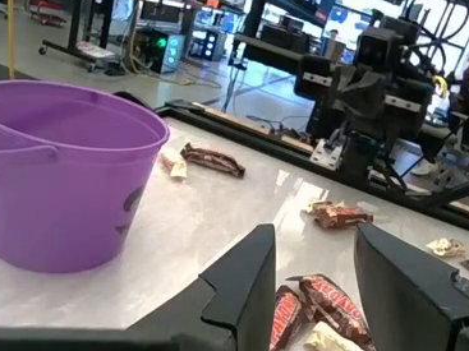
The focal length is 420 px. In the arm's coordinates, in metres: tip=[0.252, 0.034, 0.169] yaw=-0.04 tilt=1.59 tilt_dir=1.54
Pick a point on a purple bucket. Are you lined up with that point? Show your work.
Purple bucket: at (41, 199)
Going straight down, the gripper lands: below the image
Error right in the image ≈ -0.149 m
Error up in the image ≈ 0.164 m
Image right, in the arm's axes = (cos(yaw), sin(yaw)) = (cos(-0.04), sin(-0.04)) = (0.999, -0.040)
Image up, in the arm's axes = (-sin(yaw), cos(yaw)) = (0.040, 0.999)
Move = error right · image right + error up · image up = -0.149 · (0.999, -0.040) + 0.164 · (0.040, 0.999) = (-0.142, 0.170) m
Target = tip + move = (0.252, 0.034) + (-0.142, 0.170) = (0.110, 0.204) m
Length of the move = √((-0.142)² + 0.170²) = 0.222 m
Lined up (within 0.02 m)? 0.222 ≥ 0.02, so no
